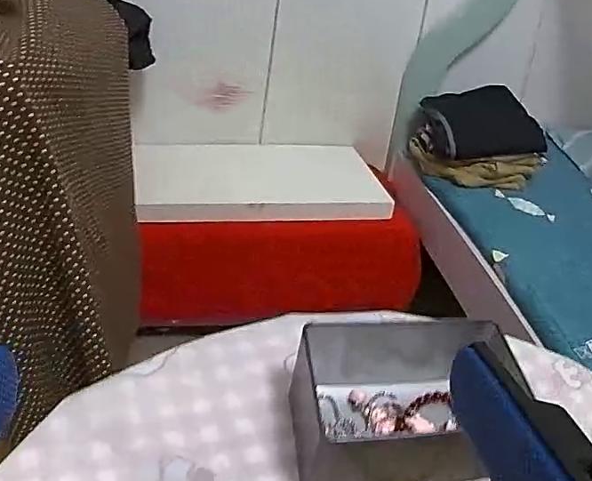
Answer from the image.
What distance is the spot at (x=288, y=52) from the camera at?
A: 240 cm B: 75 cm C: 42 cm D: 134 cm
D: 134 cm
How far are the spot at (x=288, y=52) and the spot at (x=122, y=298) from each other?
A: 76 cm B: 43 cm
A: 76 cm
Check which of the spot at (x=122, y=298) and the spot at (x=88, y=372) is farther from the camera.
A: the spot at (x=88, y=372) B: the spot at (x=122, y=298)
B: the spot at (x=122, y=298)
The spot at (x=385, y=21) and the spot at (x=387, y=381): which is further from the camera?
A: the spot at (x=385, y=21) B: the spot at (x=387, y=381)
A: the spot at (x=385, y=21)
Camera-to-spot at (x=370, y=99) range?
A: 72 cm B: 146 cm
B: 146 cm
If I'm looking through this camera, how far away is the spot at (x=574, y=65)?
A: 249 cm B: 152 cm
B: 152 cm
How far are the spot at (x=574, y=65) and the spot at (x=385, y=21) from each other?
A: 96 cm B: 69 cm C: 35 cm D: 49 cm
B: 69 cm
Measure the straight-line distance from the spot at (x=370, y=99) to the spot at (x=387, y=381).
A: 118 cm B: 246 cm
A: 118 cm
